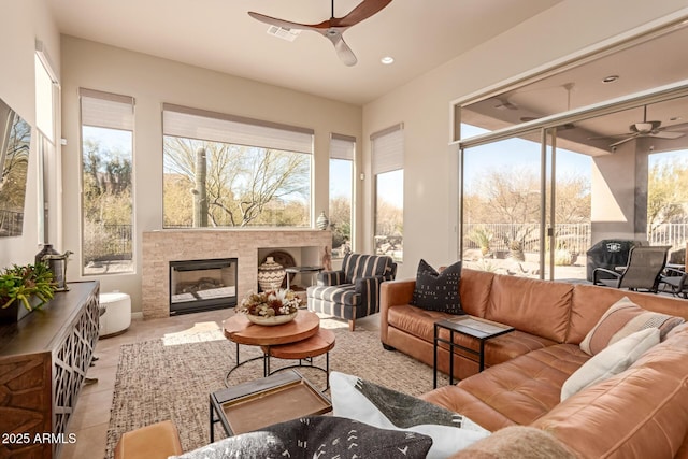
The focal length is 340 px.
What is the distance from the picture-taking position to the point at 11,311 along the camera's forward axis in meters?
1.66

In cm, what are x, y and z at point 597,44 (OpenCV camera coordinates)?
(237, -173, 313)

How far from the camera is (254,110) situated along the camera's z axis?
209 inches

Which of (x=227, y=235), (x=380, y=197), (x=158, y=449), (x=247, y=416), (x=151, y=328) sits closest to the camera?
(x=158, y=449)

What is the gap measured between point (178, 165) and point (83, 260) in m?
1.70

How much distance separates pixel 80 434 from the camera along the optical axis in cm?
200

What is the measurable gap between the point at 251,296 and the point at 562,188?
11.3 feet

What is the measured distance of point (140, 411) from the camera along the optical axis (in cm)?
224

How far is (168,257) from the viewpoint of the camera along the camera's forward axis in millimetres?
4453

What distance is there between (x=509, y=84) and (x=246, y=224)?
162 inches

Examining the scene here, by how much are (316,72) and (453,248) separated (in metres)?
3.28

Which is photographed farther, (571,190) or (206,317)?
(206,317)

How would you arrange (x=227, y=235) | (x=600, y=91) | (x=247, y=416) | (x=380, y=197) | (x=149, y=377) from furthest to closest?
(x=380, y=197), (x=227, y=235), (x=600, y=91), (x=149, y=377), (x=247, y=416)

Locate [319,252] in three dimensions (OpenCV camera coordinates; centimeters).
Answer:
(-42, 39, 576)

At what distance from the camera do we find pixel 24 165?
2.50m

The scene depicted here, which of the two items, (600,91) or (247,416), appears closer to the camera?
(247,416)

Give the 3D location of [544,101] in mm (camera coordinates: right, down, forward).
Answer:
(2217, -1415, 3709)

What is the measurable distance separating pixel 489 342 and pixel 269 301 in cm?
165

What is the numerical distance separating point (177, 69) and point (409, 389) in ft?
16.2

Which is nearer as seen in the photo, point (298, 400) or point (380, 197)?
point (298, 400)

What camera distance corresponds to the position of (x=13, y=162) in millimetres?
2268

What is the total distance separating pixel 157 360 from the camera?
3.05m

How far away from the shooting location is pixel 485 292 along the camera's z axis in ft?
9.78
